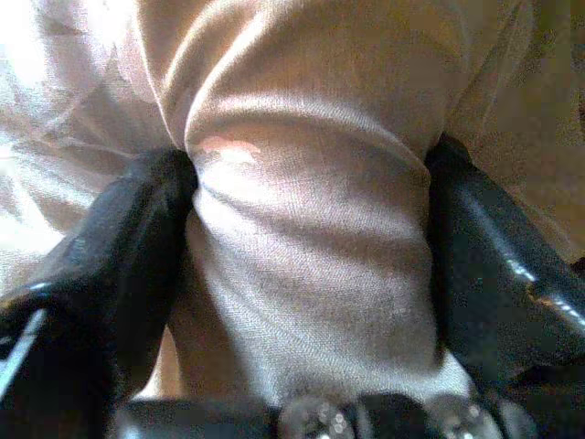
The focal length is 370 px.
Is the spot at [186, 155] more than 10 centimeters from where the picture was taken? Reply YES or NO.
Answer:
NO
